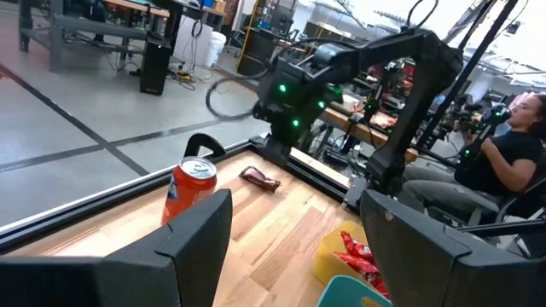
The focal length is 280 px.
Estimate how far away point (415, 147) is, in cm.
161.2
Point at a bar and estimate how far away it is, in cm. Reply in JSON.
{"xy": [258, 178], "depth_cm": 65.9}
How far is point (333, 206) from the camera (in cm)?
70.6
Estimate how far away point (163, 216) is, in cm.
44.6
